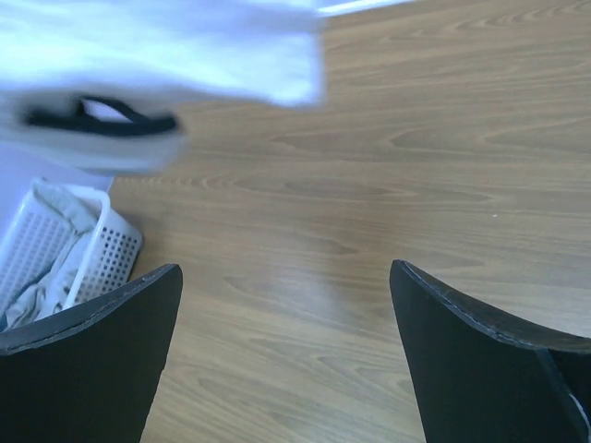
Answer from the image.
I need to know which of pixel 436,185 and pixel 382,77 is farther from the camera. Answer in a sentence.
Between pixel 382,77 and pixel 436,185, the one that lies farther from the camera is pixel 382,77.
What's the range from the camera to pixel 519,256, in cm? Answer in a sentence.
The distance between the camera and pixel 519,256 comes out to 35.5 cm.
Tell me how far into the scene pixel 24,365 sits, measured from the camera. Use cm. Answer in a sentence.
The camera depth at pixel 24,365 is 6.5 cm.
